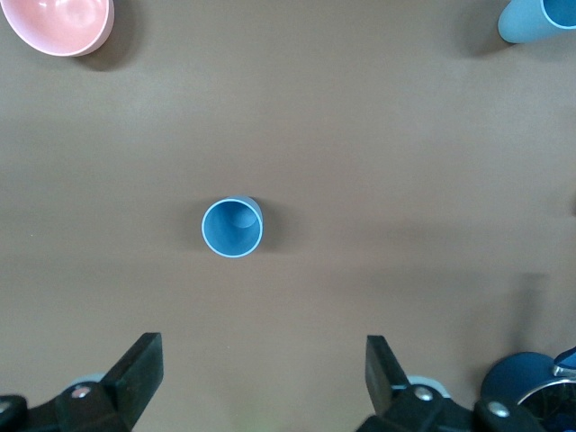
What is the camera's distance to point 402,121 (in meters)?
0.526

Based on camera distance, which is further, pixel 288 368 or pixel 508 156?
pixel 288 368

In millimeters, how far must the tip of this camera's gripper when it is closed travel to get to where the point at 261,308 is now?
437

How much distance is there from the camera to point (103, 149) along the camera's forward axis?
0.531m

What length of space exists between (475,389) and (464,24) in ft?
2.007

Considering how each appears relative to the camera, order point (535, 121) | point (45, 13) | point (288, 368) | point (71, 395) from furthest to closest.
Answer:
point (288, 368), point (535, 121), point (45, 13), point (71, 395)

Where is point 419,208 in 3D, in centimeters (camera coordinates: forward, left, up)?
(55.5, -20.7, 1.4)

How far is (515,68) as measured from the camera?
20.13 inches

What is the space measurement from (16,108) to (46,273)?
262 mm

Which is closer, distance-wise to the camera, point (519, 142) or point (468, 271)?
point (519, 142)

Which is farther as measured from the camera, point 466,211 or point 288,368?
point 288,368

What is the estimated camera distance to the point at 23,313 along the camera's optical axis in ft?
1.926

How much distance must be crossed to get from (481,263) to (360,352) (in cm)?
25.5

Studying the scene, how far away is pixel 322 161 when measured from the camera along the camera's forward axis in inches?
21.17

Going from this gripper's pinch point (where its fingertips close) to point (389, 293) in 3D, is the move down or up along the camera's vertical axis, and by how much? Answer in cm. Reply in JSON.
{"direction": "down", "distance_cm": 6.9}

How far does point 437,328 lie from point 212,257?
0.404 m

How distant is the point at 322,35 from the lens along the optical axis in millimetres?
499

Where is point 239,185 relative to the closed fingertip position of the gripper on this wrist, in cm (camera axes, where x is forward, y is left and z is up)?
(38.1, 6.8, 10.9)

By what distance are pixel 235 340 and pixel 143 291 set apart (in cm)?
17.7

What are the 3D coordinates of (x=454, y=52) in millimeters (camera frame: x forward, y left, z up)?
(506, -240, 241)

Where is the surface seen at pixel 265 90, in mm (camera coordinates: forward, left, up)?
(515, 36, 188)

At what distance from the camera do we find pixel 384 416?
3.62 inches

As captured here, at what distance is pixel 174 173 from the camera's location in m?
0.540

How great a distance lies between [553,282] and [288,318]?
45.4 cm

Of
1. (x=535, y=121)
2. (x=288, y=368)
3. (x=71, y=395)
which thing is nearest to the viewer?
(x=71, y=395)

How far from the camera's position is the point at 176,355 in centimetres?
60.7

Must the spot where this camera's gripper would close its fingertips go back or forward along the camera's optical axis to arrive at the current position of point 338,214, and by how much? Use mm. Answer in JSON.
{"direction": "forward", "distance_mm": 392}
